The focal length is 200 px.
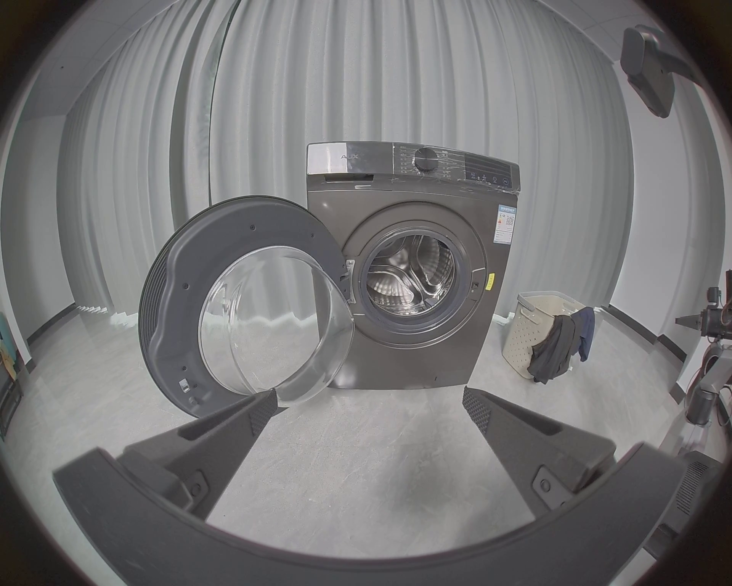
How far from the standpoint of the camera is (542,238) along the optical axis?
3.362 ft

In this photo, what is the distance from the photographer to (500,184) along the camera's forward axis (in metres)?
0.426

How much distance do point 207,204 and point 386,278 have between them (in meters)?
1.065

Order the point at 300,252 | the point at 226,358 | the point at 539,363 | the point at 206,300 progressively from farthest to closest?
the point at 539,363
the point at 300,252
the point at 226,358
the point at 206,300

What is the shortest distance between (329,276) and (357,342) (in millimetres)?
281

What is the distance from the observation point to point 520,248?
3.438 feet

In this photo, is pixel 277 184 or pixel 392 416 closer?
pixel 392 416

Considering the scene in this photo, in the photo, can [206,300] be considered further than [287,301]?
No

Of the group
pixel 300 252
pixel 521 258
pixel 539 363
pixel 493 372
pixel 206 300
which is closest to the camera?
pixel 206 300

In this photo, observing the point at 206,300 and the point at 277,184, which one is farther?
the point at 277,184

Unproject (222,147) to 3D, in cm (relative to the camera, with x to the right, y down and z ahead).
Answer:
(-78.0, -79.0, 77.7)

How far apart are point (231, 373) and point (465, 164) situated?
2.257 feet

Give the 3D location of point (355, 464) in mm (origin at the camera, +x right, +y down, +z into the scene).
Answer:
(-33, 518, 477)

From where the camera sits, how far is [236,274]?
10.48 inches

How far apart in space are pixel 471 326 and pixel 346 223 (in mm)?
513

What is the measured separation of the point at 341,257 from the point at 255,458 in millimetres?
670

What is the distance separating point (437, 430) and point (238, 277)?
0.733 m

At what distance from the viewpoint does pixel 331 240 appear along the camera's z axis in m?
0.428

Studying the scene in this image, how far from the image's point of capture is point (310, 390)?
38.7 centimetres

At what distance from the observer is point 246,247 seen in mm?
270

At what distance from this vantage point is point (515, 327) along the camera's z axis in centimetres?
80.5

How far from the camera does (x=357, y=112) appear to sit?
30.39 inches

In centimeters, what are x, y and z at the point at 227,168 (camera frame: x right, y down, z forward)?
(-75.5, -67.9, 83.4)
